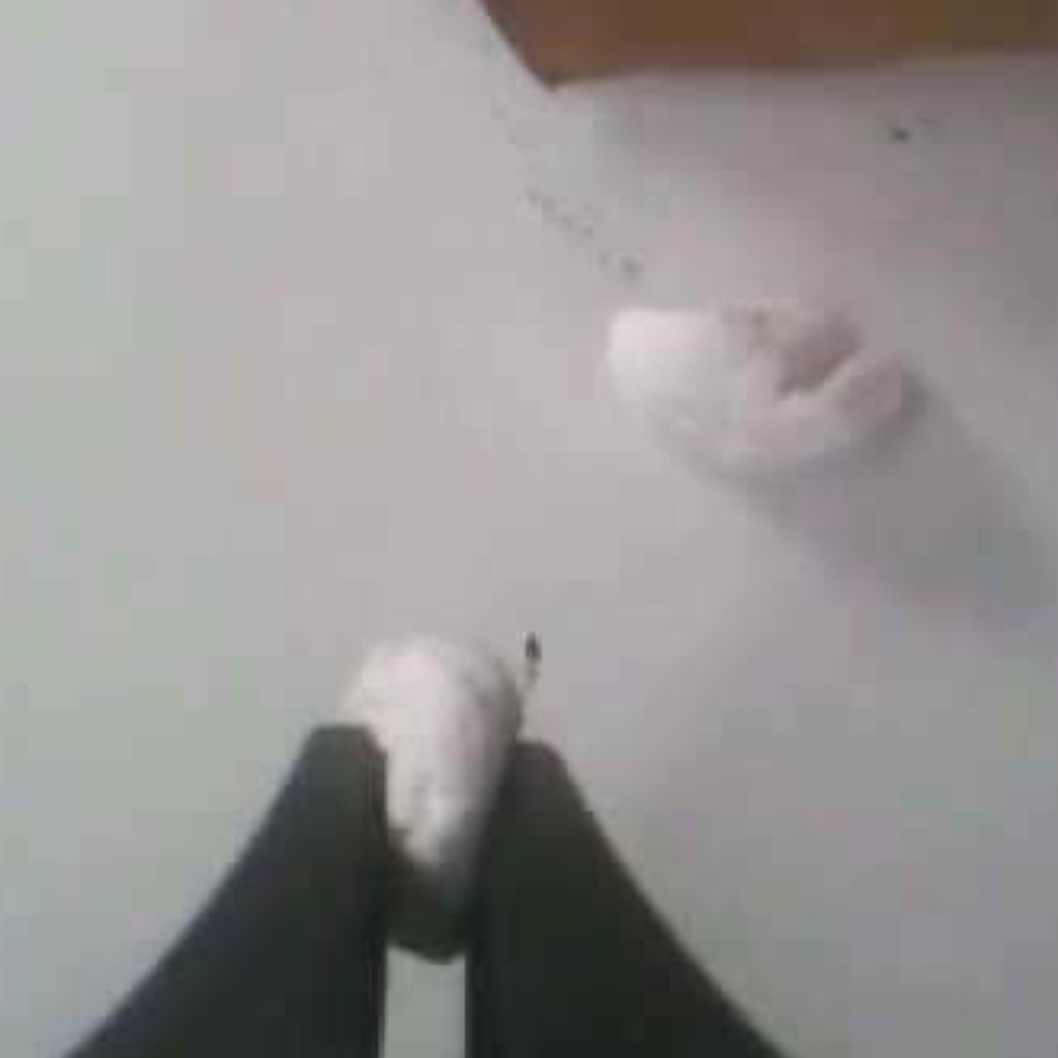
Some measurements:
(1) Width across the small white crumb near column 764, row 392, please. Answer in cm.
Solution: 1.8 cm
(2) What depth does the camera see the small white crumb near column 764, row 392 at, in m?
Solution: 0.163 m
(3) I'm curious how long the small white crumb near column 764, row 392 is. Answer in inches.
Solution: 1.2 in
